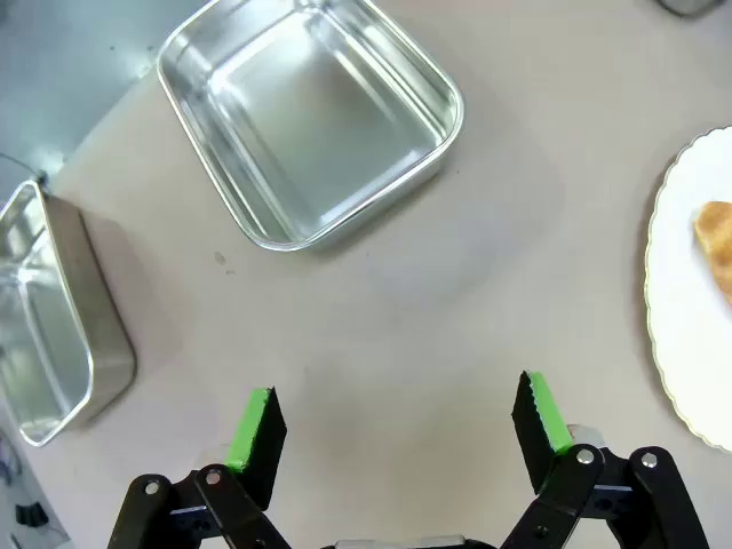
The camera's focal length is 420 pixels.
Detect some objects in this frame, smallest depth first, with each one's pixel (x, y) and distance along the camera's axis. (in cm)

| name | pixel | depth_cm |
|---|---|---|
| brown bread piece | [713, 228] | 18.1 |
| white plate | [690, 319] | 19.3 |
| rectangular metal container | [307, 118] | 25.4 |
| rectangular metal container | [66, 352] | 27.8 |

